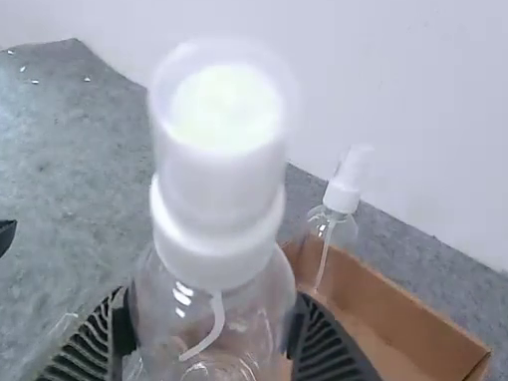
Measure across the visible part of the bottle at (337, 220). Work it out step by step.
True size ≈ 3.5 cm
Endpoints: (309, 212), (357, 226)
Apparent size = √((357 − 309)² + (226 − 212)²) = 50 px
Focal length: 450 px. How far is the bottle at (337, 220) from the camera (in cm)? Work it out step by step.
Depth = focal length × true size / apparent size = 450 × 3.5 / 50 = 31.5 cm
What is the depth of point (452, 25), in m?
0.388
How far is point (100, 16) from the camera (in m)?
0.650
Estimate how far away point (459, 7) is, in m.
0.379
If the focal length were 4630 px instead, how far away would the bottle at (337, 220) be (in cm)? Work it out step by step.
Depth = focal length × true size / apparent size = 4630 × 3.5 / 50 = 324.1 cm
